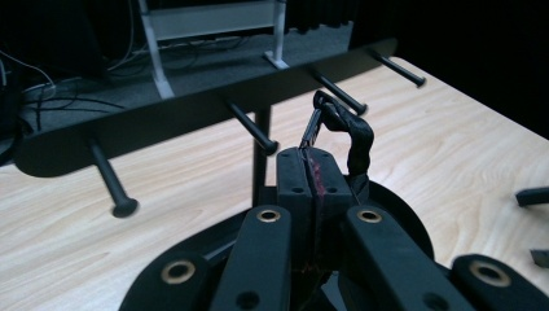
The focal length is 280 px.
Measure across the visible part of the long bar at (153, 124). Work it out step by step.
True size ≈ 21.8 cm
Edge pixels: (17, 164), (376, 61)
Size in pixels = √((376 - 17)² + (164 - 61)²) = 373 px
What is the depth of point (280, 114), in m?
0.445
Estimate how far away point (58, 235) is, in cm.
28.4
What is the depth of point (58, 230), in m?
0.288
